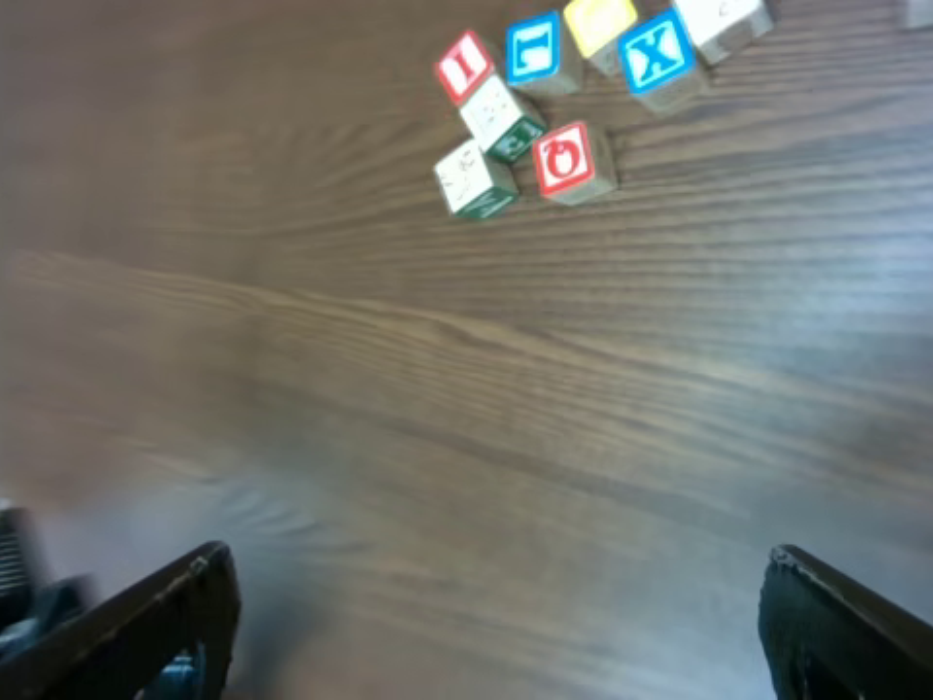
the pale whitish block near (720, 35) left/right of gripper: right
the pale whitish block near (720, 35) approach depth from fingertips (cm): 23.2
the pale whitish block near (720, 35) vertical misalignment, end effector frame (cm): 8.1 up
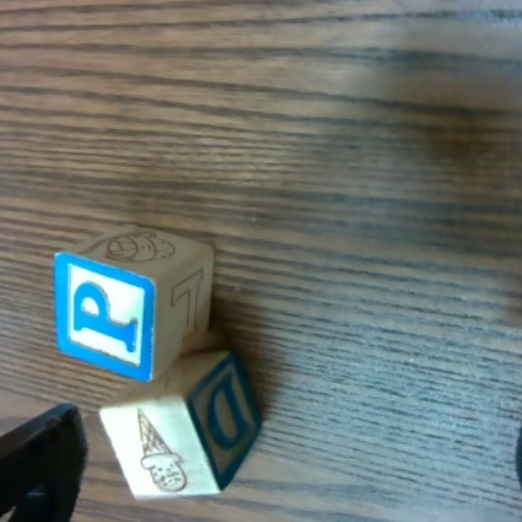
the pale whitish block near (134, 276) left/right of gripper: left
the pale whitish block near (134, 276) approach depth from fingertips (cm): 2.8
the pale whitish block near (134, 276) vertical misalignment, end effector frame (cm): 2.1 up
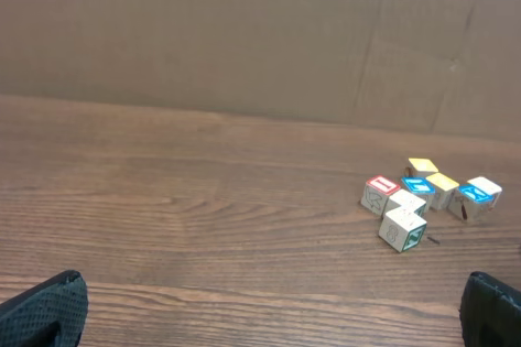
the pale whitish block near (403, 225) left/right of gripper: right
the pale whitish block near (403, 225) approach depth from fingertips (cm): 21.7
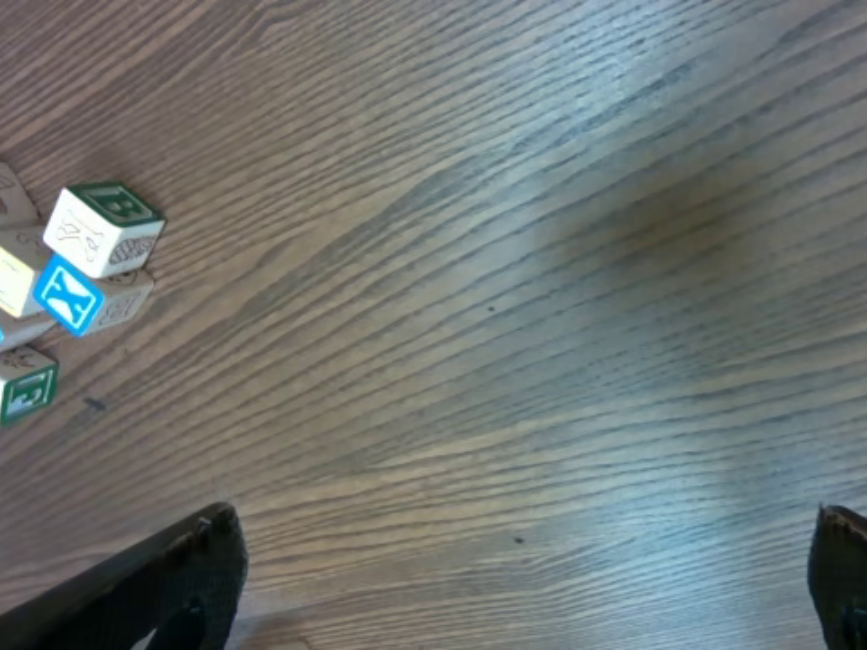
the pale whitish block near (13, 255) left/right of gripper: left
the pale whitish block near (13, 255) approach depth from fingertips (cm): 18.2
